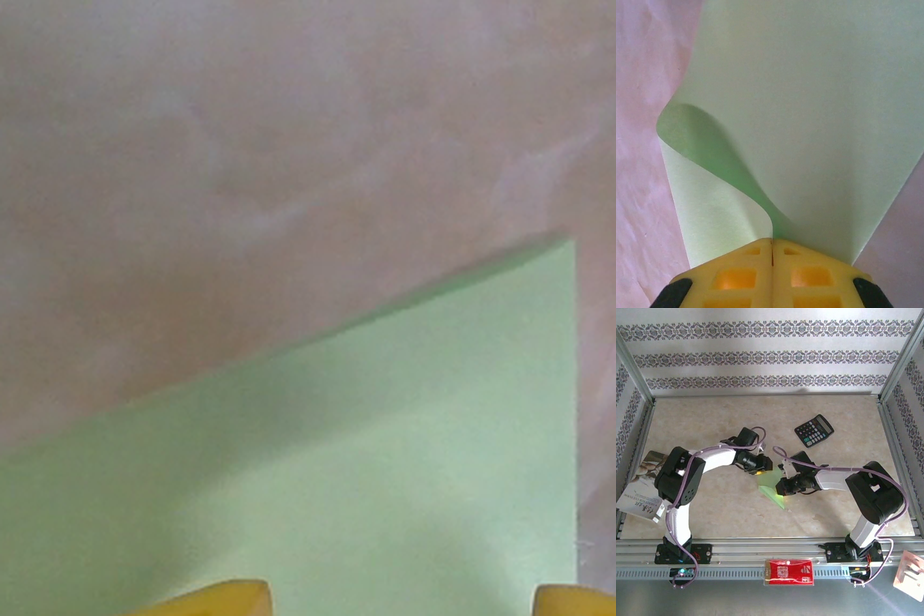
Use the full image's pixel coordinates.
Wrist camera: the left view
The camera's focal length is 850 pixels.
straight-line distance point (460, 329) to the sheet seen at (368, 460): 0.9 inches
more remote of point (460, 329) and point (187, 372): point (460, 329)
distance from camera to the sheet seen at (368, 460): 4.4 inches
